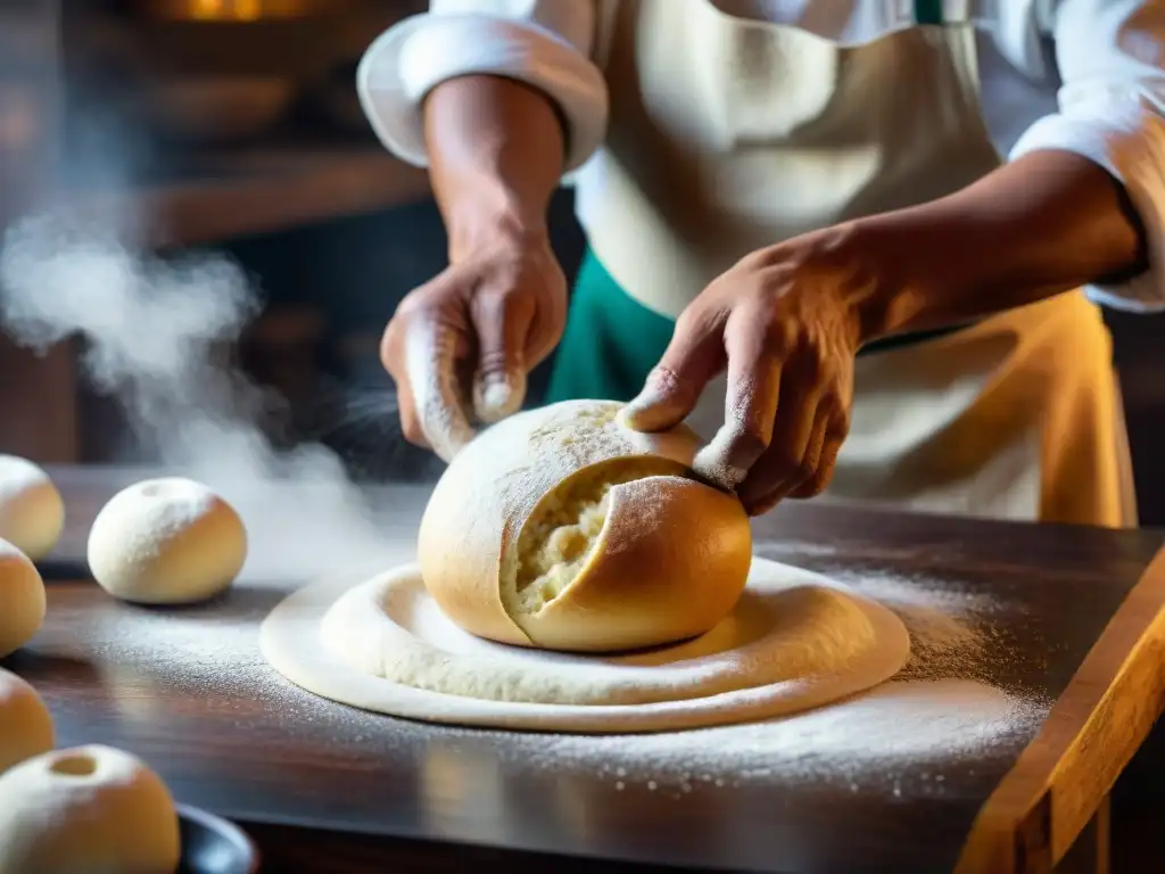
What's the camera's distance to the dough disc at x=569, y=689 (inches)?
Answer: 51.9 in.
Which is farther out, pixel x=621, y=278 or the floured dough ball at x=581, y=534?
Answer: That's pixel x=621, y=278.
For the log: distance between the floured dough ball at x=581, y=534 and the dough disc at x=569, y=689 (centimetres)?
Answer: About 12.0 cm.
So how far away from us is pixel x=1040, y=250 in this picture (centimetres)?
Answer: I'd say 152.6 cm.
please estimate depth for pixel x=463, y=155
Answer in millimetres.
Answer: It's roughly 1730 mm from the lens.
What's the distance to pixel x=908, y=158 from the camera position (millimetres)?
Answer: Somewhere near 1753 mm.
